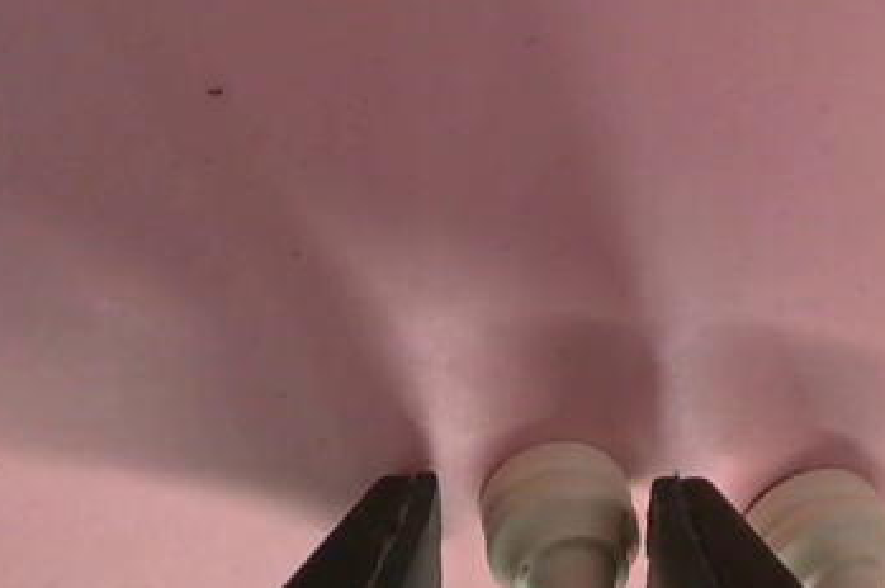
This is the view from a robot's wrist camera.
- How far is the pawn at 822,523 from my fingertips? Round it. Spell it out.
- one inch
